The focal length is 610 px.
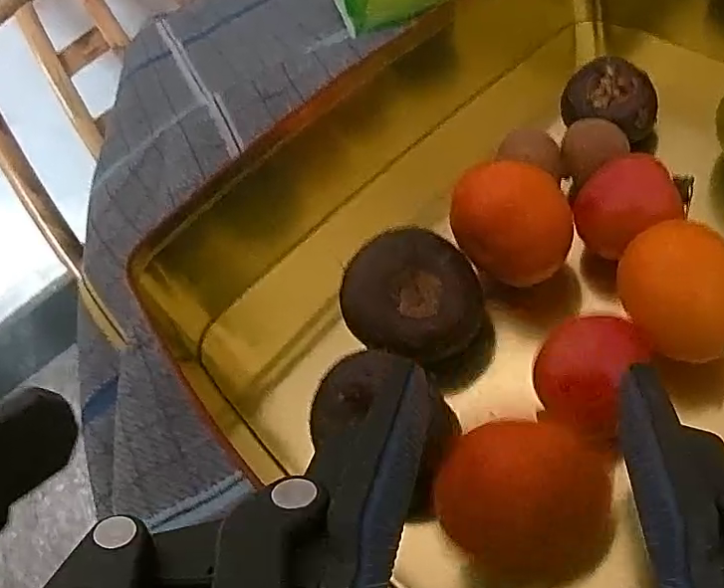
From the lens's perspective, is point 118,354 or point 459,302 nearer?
point 459,302

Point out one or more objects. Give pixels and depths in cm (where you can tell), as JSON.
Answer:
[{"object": "dark fruit", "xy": [367, 401]}, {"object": "orange", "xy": [524, 495], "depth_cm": 12.6}, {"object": "wooden chair", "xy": [64, 43], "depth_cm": 77.3}]

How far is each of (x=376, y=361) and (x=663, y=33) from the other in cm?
19.7

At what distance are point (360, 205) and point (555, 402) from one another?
0.12m

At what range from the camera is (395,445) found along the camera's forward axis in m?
0.10

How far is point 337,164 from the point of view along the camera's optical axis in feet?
0.73

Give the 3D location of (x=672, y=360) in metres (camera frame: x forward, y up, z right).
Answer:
(0.157, -0.021, 0.086)

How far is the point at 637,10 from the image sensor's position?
0.23 m

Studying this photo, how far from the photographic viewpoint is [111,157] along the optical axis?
1.057 ft

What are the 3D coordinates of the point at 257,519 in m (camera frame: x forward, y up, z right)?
(0.080, -0.031, -0.016)

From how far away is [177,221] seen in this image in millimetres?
192

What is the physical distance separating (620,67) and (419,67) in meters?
0.08

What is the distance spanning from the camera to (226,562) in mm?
73

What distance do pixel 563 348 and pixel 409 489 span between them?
6.6cm

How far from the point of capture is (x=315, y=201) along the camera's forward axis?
0.734 ft

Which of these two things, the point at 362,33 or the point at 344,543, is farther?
the point at 362,33

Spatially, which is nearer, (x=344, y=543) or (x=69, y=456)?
(x=344, y=543)

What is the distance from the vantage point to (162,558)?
0.263ft
